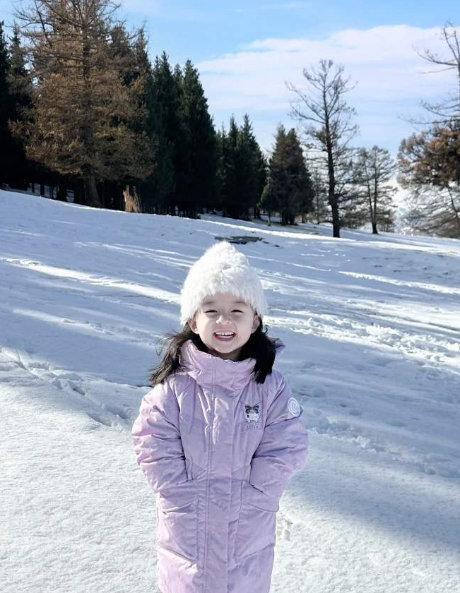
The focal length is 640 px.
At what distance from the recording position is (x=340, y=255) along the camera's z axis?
59.0 ft

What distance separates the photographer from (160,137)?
35.6 m

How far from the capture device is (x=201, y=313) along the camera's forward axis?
204cm

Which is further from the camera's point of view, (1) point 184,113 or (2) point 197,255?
(1) point 184,113

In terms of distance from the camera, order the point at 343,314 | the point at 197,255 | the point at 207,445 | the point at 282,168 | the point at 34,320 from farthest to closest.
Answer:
1. the point at 282,168
2. the point at 197,255
3. the point at 343,314
4. the point at 34,320
5. the point at 207,445

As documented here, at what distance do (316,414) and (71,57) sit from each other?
2405 centimetres

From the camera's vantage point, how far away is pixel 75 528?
2.81 m

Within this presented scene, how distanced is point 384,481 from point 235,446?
6.52 feet

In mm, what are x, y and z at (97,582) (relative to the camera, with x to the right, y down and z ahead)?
(-527, 1139, 2476)

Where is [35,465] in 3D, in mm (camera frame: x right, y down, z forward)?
(-1031, 898, 3327)

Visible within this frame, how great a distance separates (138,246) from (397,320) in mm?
7450

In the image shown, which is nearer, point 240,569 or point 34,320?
point 240,569

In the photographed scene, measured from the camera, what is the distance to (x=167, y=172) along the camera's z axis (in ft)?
119

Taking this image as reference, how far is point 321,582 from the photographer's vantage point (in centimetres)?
261

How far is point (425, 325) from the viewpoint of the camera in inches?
383

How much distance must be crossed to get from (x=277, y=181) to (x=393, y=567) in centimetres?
4770

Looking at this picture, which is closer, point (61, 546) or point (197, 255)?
point (61, 546)

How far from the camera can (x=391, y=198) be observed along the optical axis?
5028 centimetres

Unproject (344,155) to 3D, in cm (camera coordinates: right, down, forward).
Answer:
(466, -572, 2658)

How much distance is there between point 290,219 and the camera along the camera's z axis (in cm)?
5162

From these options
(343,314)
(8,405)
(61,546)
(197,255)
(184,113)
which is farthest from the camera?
(184,113)

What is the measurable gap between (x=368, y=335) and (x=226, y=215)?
4027cm

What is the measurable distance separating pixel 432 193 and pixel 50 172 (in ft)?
66.3
